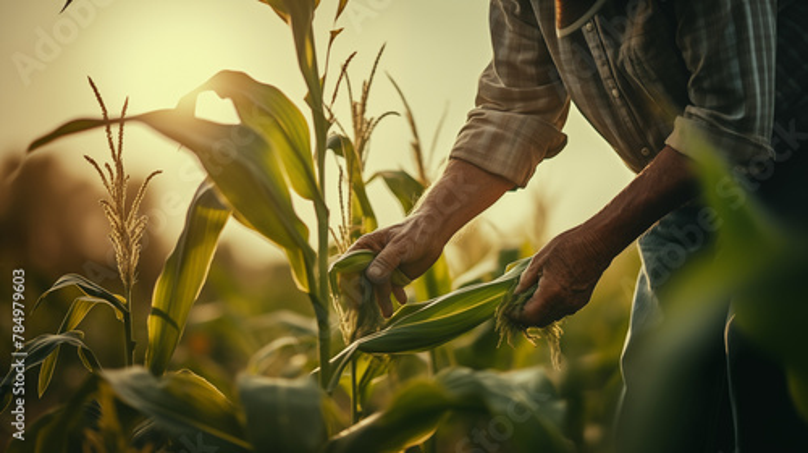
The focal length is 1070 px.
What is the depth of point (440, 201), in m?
1.89
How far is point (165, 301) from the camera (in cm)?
160.9
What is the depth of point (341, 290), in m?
1.72
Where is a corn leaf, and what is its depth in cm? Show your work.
Pixel: (230, 177)
Opposite edges: (71, 122), (307, 228)
Size in pixels = sqrt((307 - 71)^2 + (228 - 122)^2) = 259 px
Physical size ≈ 36.0 cm
Distance from the camera = focal length * physical size / size in pixels = 1070 * 36.0 / 259 = 148.7 cm
